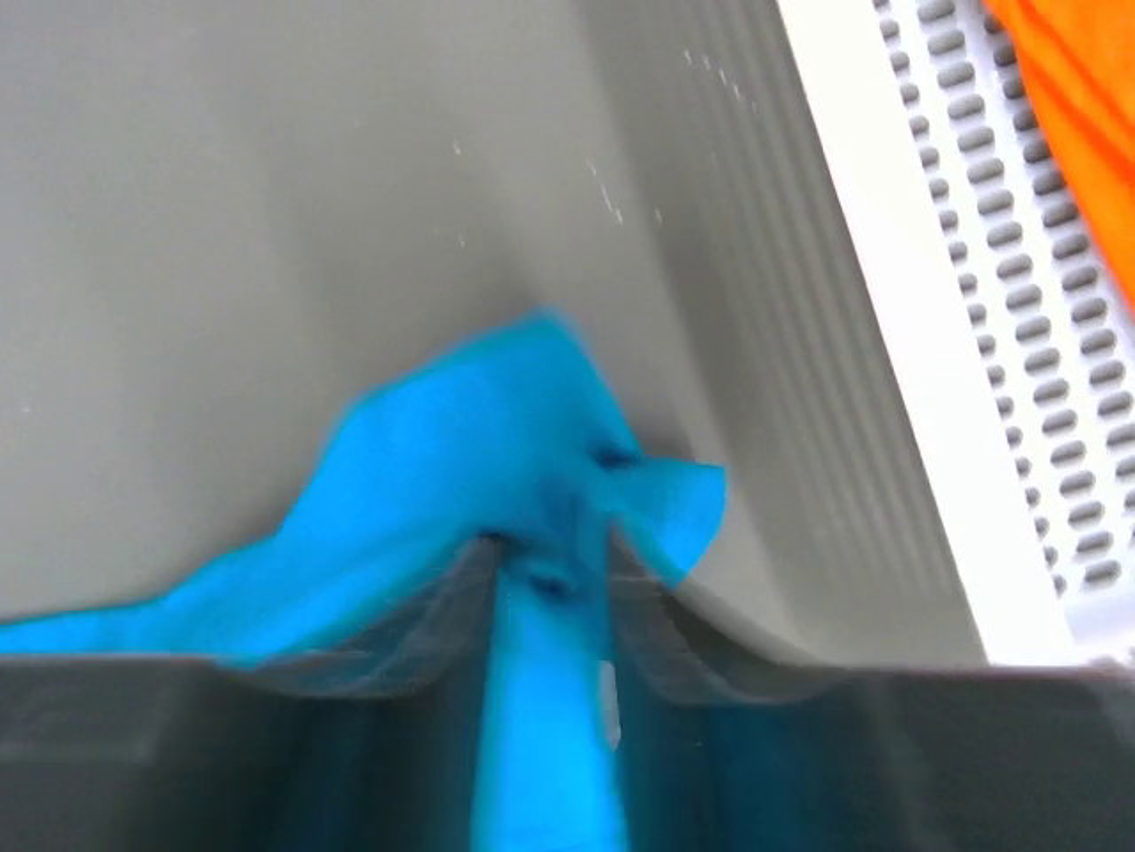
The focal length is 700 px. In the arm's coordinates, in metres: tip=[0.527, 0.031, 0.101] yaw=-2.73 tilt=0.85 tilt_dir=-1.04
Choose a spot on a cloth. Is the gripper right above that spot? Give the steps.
Cloth: at (1073, 45)
Spot straight below the gripper: (576, 496)
Offset right in the picture ~ 0.130 m
Offset up in the picture ~ 0.120 m
Picture right, in the arm's axes = (cos(yaw), sin(yaw)) = (cos(-2.73), sin(-2.73)) = (-0.916, -0.400)
Picture up, in the arm's axes = (-sin(yaw), cos(yaw)) = (0.400, -0.916)
Move = offset right * picture right + offset up * picture up = 0.130 * (-0.916, -0.400) + 0.120 * (0.400, -0.916) = (-0.071, -0.162) m
Goal = tip + move = (0.527, 0.031) + (-0.071, -0.162) = (0.456, -0.131) m
Distance to move = sqrt((-0.071)**2 + (-0.162)**2) = 0.177 m
Lined up (within 0.02 m)? 0.177 >= 0.02, so no
